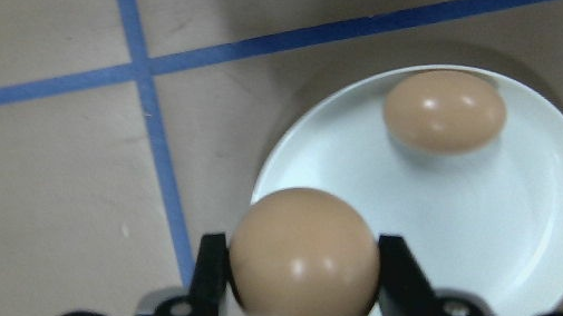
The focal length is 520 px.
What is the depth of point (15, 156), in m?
0.293
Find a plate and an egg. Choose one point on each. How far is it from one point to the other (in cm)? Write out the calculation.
Plate: pixel (516, 219), depth ~ 28.8 cm
Egg: pixel (304, 264), depth ~ 13.1 cm
Gap in the image plane ~ 13.7 cm
Depth gap = 28.8 - 13.1 = 15.7 cm
Total distance = sqrt(gap in the image plane**2 + depth gap**2) = sqrt(13.7**2 + 15.7**2) = 20.8 cm
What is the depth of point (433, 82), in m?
0.246
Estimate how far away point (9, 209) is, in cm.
30.2
